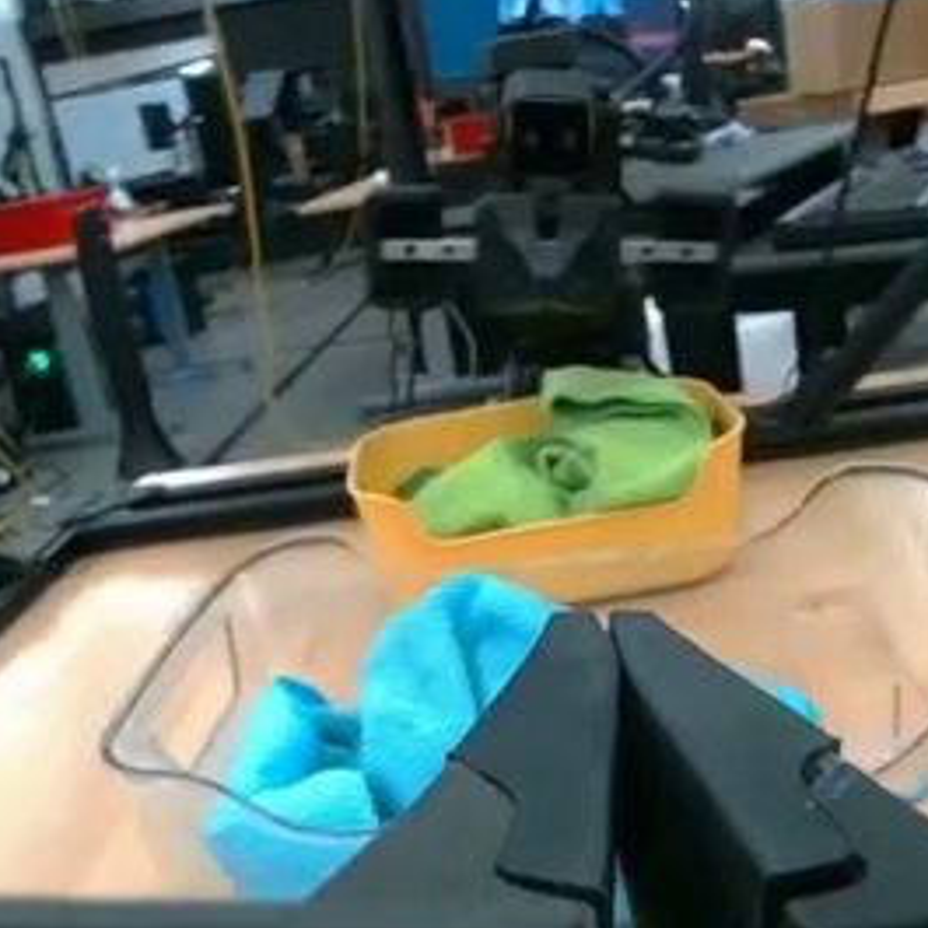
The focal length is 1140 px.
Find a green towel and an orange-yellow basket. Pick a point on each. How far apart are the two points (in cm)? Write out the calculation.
Green towel: pixel (618, 453), depth: about 57.6 cm
Orange-yellow basket: pixel (649, 548), depth: about 57.1 cm
Gap in the image plane: about 5.0 cm
Depth gap = 57.6 - 57.1 = 0.5 cm
Total distance = sqrt(gap in the image plane^2 + depth gap^2) = sqrt(5.0^2 + 0.5^2) = 5.0 cm
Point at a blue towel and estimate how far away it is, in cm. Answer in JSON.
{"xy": [267, 842], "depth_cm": 29.7}
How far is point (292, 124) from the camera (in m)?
5.228
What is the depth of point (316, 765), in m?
0.367
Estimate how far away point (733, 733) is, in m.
0.078
